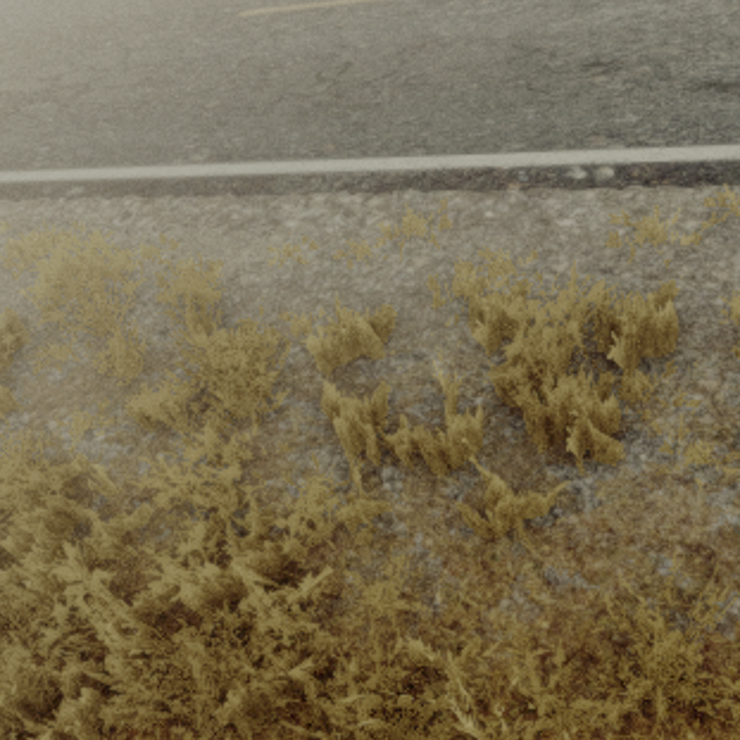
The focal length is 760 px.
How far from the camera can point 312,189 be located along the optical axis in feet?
21.9

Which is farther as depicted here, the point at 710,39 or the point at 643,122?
the point at 710,39

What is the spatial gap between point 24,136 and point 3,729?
6.97 meters

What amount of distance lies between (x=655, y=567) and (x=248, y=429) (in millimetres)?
2455

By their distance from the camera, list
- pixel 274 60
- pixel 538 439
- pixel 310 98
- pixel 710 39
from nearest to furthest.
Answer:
pixel 538 439 → pixel 710 39 → pixel 310 98 → pixel 274 60

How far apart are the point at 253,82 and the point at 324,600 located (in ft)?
20.3

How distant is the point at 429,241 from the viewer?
583 cm

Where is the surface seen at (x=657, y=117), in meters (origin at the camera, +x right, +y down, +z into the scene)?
(2.23, -1.93, 6.14)

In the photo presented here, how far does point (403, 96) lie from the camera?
7299 mm

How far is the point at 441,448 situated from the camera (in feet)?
13.2

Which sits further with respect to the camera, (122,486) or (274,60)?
(274,60)

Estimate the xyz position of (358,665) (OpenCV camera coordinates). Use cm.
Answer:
(-6, 143, 358)

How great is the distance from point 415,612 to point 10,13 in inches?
501

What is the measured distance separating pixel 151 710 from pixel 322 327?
2.67 m

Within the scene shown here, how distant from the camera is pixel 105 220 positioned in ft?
23.4

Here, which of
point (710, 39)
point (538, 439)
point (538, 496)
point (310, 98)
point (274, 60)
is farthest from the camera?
point (274, 60)

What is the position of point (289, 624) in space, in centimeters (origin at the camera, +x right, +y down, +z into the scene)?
(-39, 124, 359)

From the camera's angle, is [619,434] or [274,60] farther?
[274,60]

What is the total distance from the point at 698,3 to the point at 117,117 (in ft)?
19.3

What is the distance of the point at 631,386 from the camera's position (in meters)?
4.23

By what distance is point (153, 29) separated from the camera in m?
10.2

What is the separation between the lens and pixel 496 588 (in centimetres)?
366

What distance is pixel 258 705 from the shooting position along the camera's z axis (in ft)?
11.1
